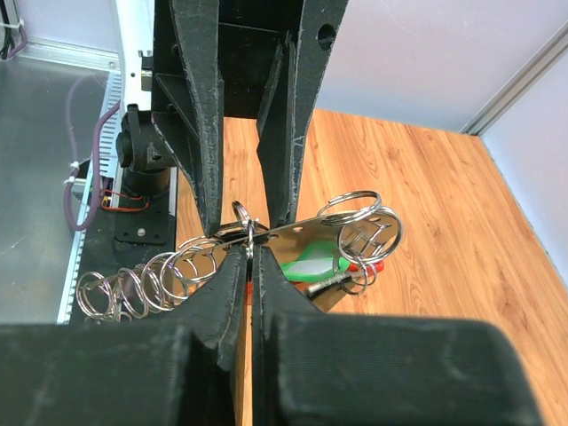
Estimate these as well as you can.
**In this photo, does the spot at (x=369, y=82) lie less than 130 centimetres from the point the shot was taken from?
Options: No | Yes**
Yes

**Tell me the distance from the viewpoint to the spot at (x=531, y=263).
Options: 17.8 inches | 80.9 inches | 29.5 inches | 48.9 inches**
29.5 inches

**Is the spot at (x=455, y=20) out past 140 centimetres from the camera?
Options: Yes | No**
No

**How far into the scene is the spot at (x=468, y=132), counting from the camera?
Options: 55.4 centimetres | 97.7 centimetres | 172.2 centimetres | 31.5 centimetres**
97.7 centimetres

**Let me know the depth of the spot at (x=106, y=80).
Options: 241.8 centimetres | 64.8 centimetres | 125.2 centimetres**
64.8 centimetres

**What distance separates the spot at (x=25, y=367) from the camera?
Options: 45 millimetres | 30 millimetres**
30 millimetres

